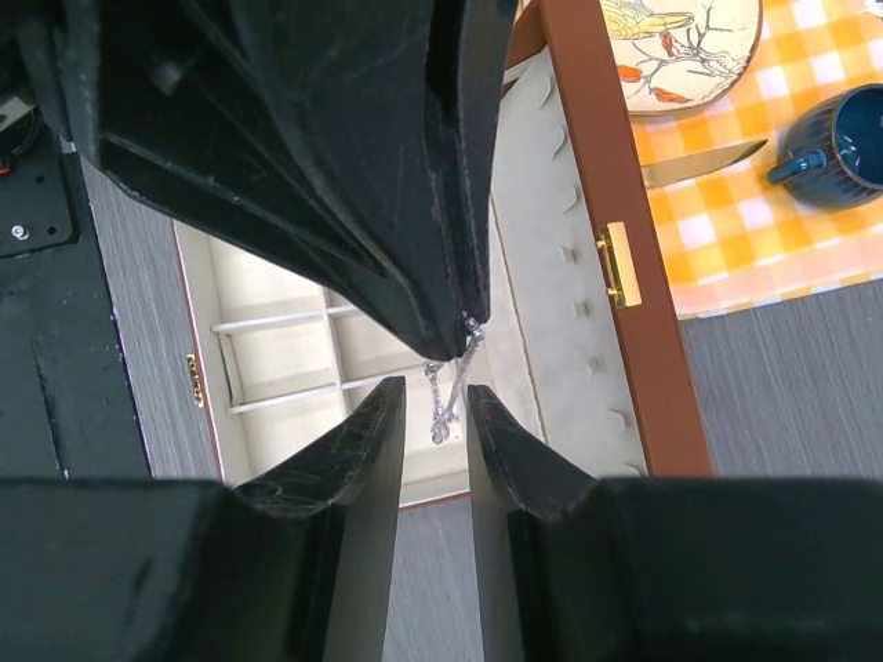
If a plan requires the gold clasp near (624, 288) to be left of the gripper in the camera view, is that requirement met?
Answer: No
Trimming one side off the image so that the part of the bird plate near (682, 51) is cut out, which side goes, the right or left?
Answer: Right
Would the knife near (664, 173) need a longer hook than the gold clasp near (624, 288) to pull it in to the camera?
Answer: Yes
